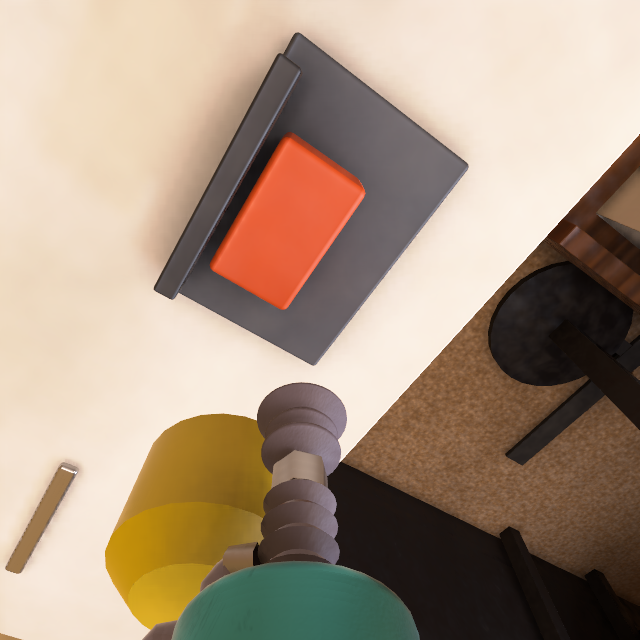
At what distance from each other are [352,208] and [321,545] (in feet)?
0.645

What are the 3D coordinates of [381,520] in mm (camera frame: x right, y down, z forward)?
(176, 573, 1252)

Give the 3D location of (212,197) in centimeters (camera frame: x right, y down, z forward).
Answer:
(-5.9, -6.8, 24.2)

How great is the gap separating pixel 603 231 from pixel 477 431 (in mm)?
709

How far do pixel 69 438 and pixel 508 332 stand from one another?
1.023 metres

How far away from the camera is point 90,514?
0.439 meters

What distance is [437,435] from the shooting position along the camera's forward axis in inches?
51.83

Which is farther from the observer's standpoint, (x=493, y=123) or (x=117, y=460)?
(x=117, y=460)

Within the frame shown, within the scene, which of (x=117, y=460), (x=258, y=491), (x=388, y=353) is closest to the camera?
(x=258, y=491)

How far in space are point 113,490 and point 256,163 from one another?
0.343 m

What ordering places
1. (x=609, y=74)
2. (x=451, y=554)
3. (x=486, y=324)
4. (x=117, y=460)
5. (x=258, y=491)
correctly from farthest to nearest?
(x=451, y=554) > (x=486, y=324) > (x=117, y=460) > (x=609, y=74) > (x=258, y=491)

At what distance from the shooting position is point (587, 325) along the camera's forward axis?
3.629 feet

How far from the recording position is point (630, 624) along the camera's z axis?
1.464 m

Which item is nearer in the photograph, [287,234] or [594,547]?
[287,234]

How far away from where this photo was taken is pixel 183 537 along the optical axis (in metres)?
0.110

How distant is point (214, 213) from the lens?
24.6 centimetres

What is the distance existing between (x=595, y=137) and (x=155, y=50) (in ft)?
0.919

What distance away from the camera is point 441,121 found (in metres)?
0.279

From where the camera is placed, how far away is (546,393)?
125.1cm

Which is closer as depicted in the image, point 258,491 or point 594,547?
point 258,491

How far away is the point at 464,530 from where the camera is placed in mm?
1451

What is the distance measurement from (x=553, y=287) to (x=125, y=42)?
1.065 m

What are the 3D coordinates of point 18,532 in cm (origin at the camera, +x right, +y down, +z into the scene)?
(-30.9, 21.8, 45.0)
